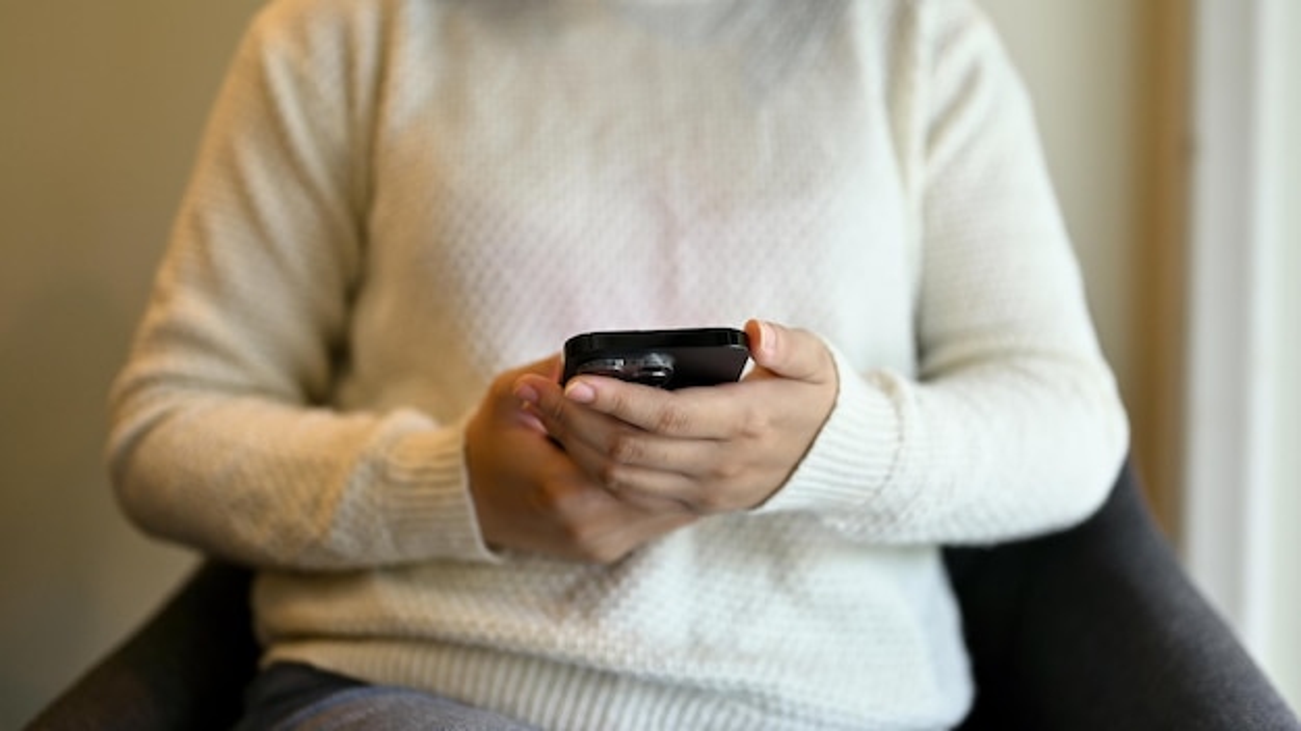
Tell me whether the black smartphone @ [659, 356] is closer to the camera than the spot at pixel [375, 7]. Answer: yes
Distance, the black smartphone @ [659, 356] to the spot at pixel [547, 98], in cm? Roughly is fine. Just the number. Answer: 29
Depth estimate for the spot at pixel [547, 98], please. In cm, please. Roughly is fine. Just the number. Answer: 110
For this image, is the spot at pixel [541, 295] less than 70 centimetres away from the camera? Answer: no
